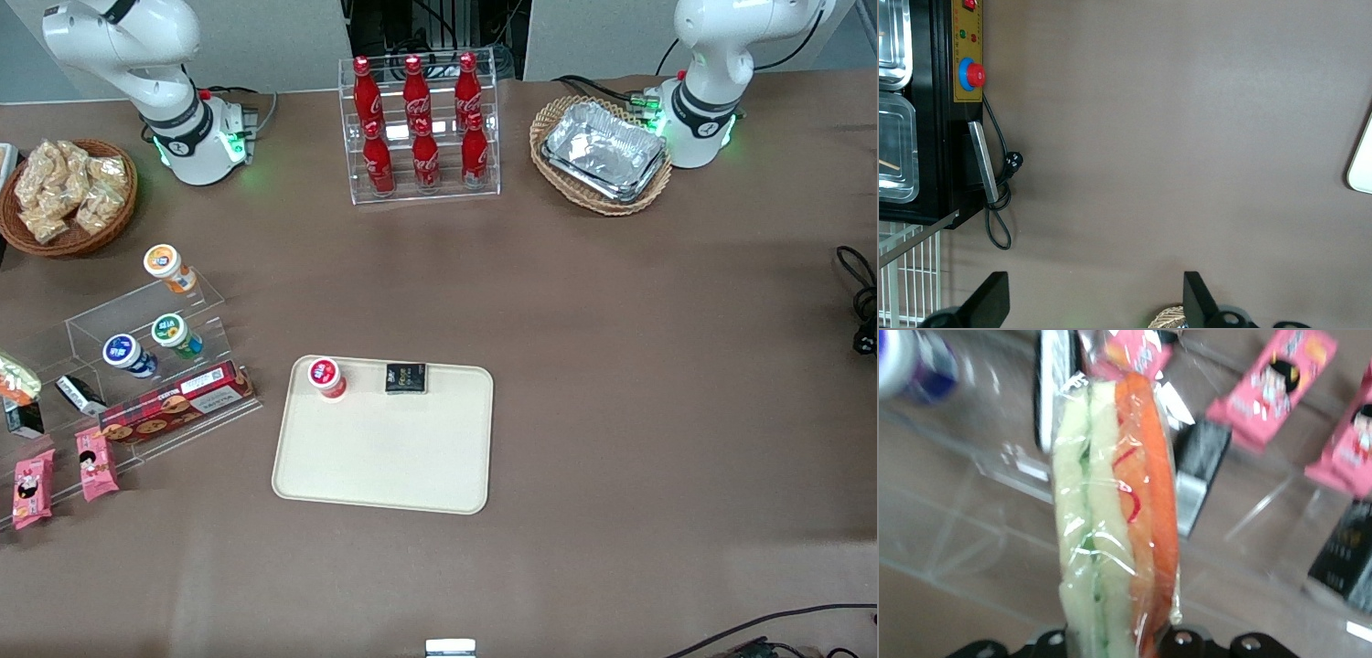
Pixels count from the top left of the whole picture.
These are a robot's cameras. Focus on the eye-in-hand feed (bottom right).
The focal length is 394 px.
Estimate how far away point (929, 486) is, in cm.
36.6
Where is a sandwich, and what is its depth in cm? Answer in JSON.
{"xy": [1115, 530], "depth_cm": 11.7}
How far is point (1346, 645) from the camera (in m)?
0.405
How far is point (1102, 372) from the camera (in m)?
0.324
